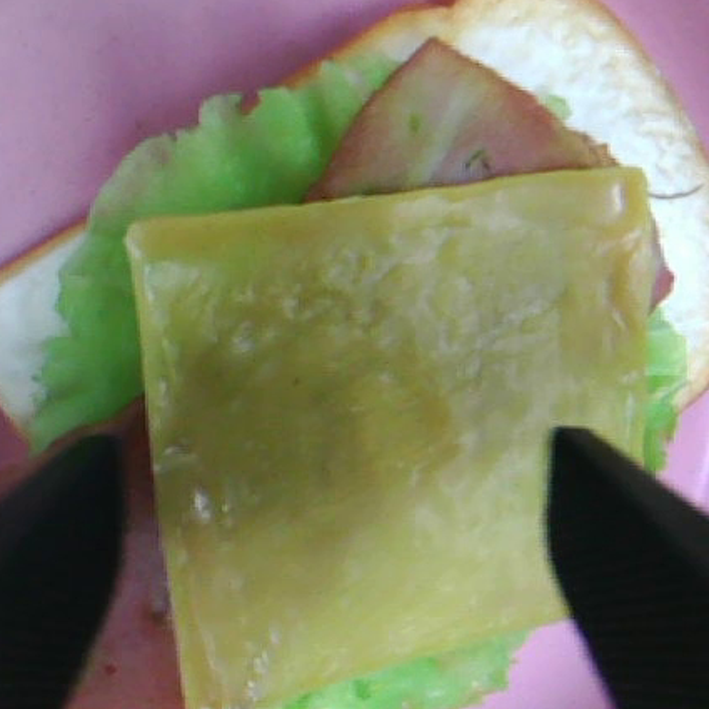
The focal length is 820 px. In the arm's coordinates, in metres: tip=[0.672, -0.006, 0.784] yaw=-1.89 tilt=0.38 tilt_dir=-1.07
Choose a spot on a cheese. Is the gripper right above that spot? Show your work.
Cheese: pixel (386, 429)
Going straight down, the gripper lands at: (317, 473)
Error right in the image ≈ 0.012 m
Error up in the image ≈ 0.006 m
Image right, in the arm's axes = (cos(yaw), sin(yaw)) = (cos(-1.89), sin(-1.89)) = (-0.314, -0.949)
Image up, in the arm's axes = (-sin(yaw), cos(yaw)) = (0.949, -0.314)
Move = error right × image right + error up × image up = 0.012 × (-0.314, -0.949) + 0.006 × (0.949, -0.314) = (0.002, -0.013) m
Goal = tip + move = (0.672, -0.006) + (0.002, -0.013) = (0.674, -0.019) m
Distance to move = √(0.002² + (-0.013)²) = 0.013 m
Lined up (within 0.02 m)? 0.013 < 0.02, so yes
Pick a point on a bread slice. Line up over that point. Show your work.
Bread slice: pixel (553, 45)
Going straight down, the gripper lands at: (317, 473)
Error right in the image ≈ 0.047 m
Error up in the image ≈ 0.071 m
Image right, in the arm's axes = (cos(yaw), sin(yaw)) = (cos(-1.89), sin(-1.89)) = (-0.314, -0.949)
Image up, in the arm's axes = (-sin(yaw), cos(yaw)) = (0.949, -0.314)
Move = error right × image right + error up × image up = 0.047 × (-0.314, -0.949) + 0.071 × (0.949, -0.314) = (0.053, -0.067) m
Goal = tip + move = (0.672, -0.006) + (0.053, -0.067) = (0.725, -0.073) m
Distance to move = √(0.053² + (-0.067)²) = 0.085 m
Lined up before moving (within 0.02 m)? 0.085 ≥ 0.02, so no
